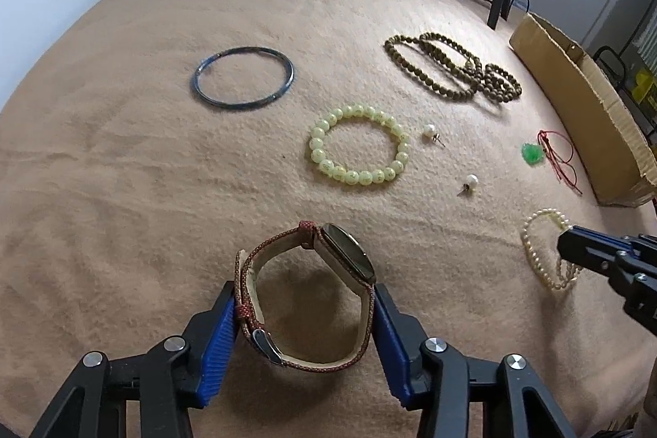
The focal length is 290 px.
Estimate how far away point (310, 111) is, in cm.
17.2
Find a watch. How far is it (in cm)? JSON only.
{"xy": [336, 246], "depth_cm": 11.1}
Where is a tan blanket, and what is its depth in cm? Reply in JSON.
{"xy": [110, 202], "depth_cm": 13.8}
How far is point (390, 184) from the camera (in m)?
0.16
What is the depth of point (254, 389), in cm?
10.8
